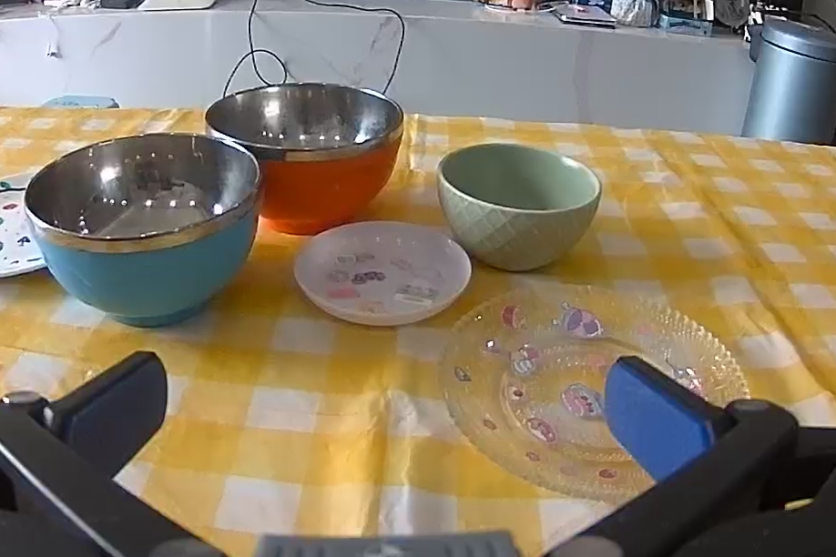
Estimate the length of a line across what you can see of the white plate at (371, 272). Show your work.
Actual span: about 9.4 cm
Opposite edges: (295, 273), (470, 273)
Apparent span = 470 - 295 = 175 px
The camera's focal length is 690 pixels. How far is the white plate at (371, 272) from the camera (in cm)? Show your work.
Distance = focal length * actual span / apparent span = 690 * 9.4 / 175 = 37.1 cm
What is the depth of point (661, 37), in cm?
153.7
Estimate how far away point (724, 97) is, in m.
1.586
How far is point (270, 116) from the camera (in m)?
0.455
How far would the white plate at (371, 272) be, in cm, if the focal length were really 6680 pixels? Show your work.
Distance = focal length * actual span / apparent span = 6680 * 9.4 / 175 = 358.8 cm
